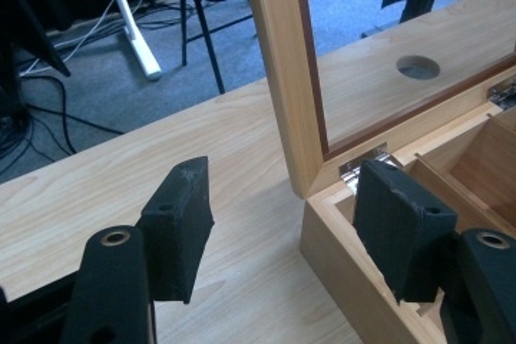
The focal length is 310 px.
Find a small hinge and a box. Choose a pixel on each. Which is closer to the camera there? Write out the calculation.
Small hinge: pixel (506, 93), depth ≈ 22.9 cm
Box: pixel (430, 96), depth ≈ 20.8 cm
Compare the depths: 20.8 < 22.9
Closer: box
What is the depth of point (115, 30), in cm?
165.7
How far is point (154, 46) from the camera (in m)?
1.557
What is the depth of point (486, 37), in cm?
21.7
